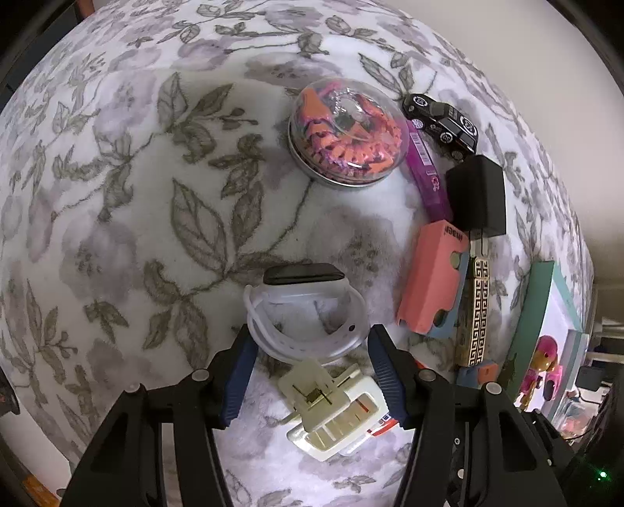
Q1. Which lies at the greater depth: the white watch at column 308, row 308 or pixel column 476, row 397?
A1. the white watch at column 308, row 308

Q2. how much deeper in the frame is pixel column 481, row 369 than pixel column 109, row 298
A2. 27mm

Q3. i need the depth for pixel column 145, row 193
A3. 113mm

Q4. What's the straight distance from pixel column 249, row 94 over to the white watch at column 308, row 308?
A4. 145mm

